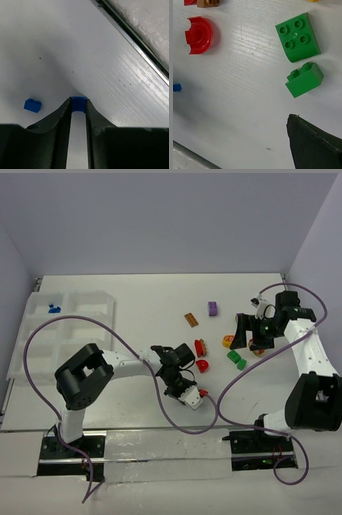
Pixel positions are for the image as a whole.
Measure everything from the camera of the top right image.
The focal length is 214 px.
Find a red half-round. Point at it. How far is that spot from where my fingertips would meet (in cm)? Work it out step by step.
Where the fingertips would meet: at (225, 118), depth ≈ 14.9 cm
Red half-round: at (200, 35), depth ≈ 28.2 cm
Ahead = object depth − fingertip depth = 28.2 − 14.9 = 13.3 cm
Right of the fingertips ≈ -3.7 cm
Down from the fingertips ≈ -9.3 cm
Total distance = √(ahead² + right² + down²) = √(13.3² + (-3.7)² + (-9.3)²) = 16.6 cm
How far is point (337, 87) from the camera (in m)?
0.237
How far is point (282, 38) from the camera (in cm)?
22.6
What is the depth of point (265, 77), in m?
0.274
